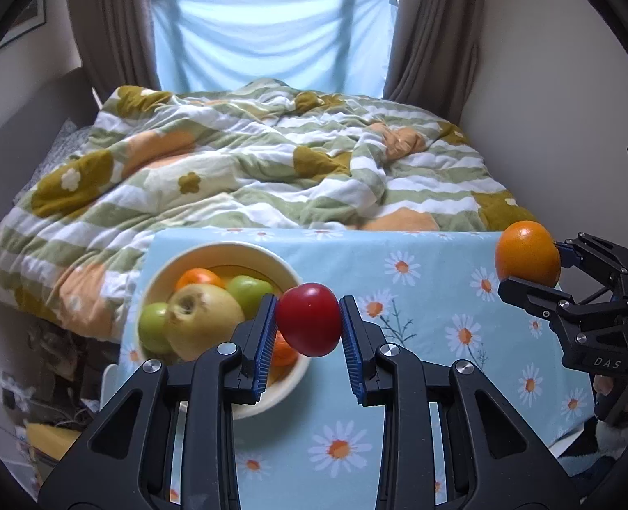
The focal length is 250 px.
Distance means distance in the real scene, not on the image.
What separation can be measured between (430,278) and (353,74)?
1.334 metres

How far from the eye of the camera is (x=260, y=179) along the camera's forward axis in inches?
26.13

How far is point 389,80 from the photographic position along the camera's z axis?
42.82 inches

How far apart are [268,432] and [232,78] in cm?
151.0

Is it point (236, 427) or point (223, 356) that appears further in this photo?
point (236, 427)

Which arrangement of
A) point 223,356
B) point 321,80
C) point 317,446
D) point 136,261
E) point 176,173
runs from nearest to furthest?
point 223,356
point 317,446
point 136,261
point 176,173
point 321,80

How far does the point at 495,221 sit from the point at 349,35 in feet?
3.865

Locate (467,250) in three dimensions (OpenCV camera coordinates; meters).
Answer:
(0.247, -0.003, 0.354)

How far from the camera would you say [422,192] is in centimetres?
68.7

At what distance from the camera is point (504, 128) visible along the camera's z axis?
779mm

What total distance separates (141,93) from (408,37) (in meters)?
1.239

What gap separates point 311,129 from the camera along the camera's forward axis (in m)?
0.842

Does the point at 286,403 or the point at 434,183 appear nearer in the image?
the point at 286,403

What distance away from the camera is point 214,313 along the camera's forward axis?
17.7cm

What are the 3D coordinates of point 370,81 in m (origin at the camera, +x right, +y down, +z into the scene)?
(0.335, -0.995, 1.191)

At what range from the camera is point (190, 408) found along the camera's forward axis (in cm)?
5.2

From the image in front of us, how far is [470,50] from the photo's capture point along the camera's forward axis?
0.757 m
